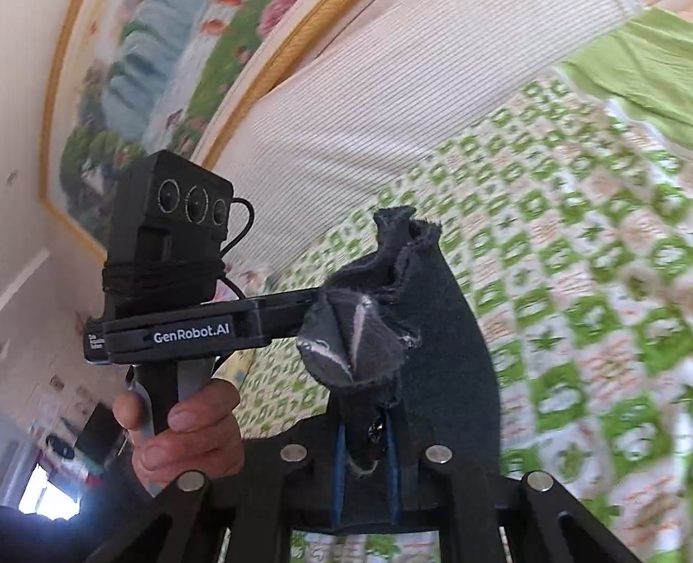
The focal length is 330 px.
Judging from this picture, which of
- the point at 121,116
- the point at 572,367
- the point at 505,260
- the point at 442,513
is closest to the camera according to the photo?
the point at 442,513

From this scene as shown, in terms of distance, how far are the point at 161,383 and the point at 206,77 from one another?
0.994 m

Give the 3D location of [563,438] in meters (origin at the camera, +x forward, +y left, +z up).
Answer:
(0.150, -0.129, -0.092)

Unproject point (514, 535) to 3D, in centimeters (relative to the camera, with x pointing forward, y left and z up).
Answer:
(5.6, -4.1, -6.2)

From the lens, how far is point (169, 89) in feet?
2.747

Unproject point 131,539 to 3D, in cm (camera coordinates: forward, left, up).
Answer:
(4.2, 4.7, -5.3)

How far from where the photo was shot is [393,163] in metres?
0.658

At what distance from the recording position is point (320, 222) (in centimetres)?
79.4

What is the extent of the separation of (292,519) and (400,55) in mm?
697

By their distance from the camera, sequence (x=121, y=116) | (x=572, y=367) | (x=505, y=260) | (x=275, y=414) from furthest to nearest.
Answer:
(x=121, y=116) → (x=275, y=414) → (x=505, y=260) → (x=572, y=367)

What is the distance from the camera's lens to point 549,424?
0.165 m

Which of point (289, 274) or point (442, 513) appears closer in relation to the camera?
point (442, 513)

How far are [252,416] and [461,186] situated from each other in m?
0.580

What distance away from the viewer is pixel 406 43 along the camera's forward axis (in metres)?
0.518

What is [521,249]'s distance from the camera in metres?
0.313

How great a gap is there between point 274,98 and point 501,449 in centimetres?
78.5

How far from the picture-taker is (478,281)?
0.343 meters

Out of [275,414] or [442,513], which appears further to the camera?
[275,414]

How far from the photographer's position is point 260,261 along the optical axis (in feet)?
3.040

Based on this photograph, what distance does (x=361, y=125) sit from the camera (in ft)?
2.067

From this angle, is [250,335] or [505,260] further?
[505,260]

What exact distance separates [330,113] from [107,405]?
3083 mm

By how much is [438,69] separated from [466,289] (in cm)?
45.4
